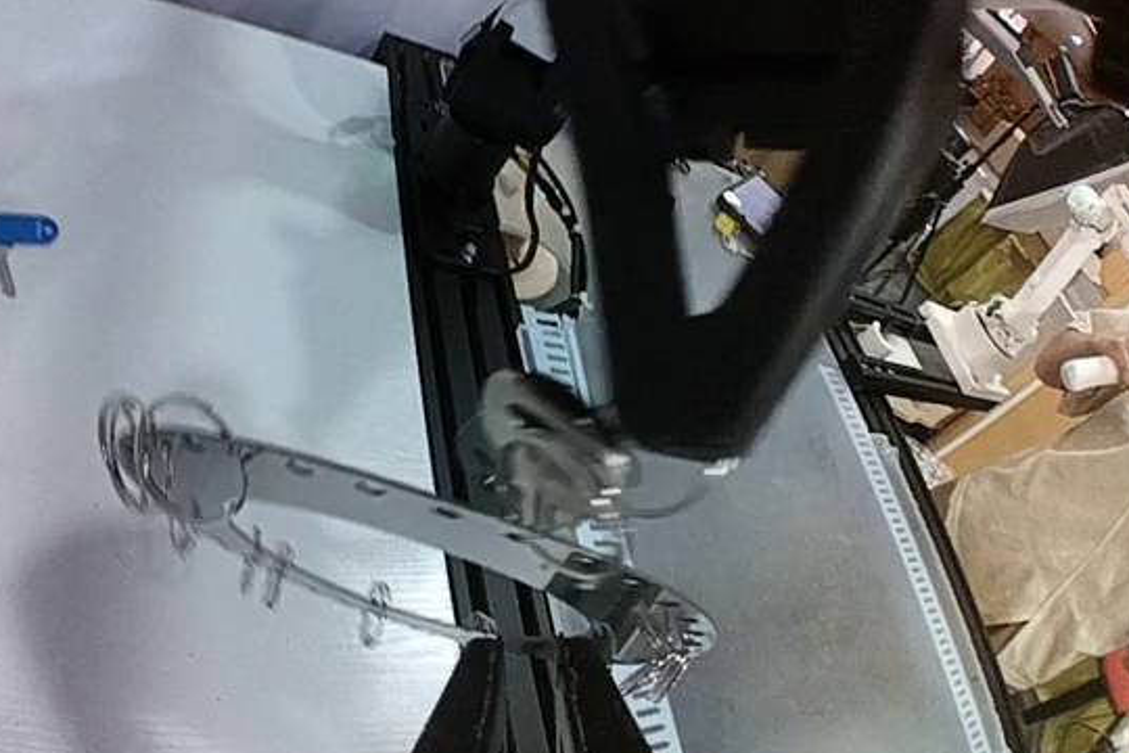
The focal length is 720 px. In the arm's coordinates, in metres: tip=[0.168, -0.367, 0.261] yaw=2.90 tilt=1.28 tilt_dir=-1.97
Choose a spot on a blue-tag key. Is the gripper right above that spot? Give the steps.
Blue-tag key: pixel (17, 229)
Going straight down, the gripper lands: below the picture
Gap right in the picture ≈ -0.205 m
Gap up in the picture ≈ 0.249 m
Picture right, in the arm's axes = (cos(yaw), sin(yaw)) = (cos(2.90), sin(2.90)) = (-0.971, 0.239)
Picture up, in the arm's axes = (-sin(yaw), cos(yaw)) = (-0.239, -0.971)
Move = gap right · picture right + gap up · picture up = -0.205 · (-0.971, 0.239) + 0.249 · (-0.239, -0.971) = (0.140, -0.291) m
New position = tip + move = (0.168, -0.367) + (0.140, -0.291) = (0.308, -0.658) m
Length of the move = √(0.140² + (-0.291)²) = 0.323 m
Lined up (within 0.02 m)? 0.323 ≥ 0.02, so no
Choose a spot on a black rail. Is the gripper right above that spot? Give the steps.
Black rail: pixel (461, 262)
Going straight down, the gripper lands: below the picture
Gap right in the picture ≈ 0.076 m
Gap up in the picture ≈ 0.363 m
Picture right, in the arm's axes = (cos(yaw), sin(yaw)) = (cos(2.90), sin(2.90)) = (-0.971, 0.239)
Picture up, in the arm's axes = (-sin(yaw), cos(yaw)) = (-0.239, -0.971)
Move = gap right · picture right + gap up · picture up = 0.076 · (-0.971, 0.239) + 0.363 · (-0.239, -0.971) = (-0.161, -0.334) m
New position = tip + move = (0.168, -0.367) + (-0.161, -0.334) = (0.007, -0.701) m
Length of the move = √((-0.161)² + (-0.334)²) = 0.371 m
Lined up (within 0.02 m)? 0.371 ≥ 0.02, so no
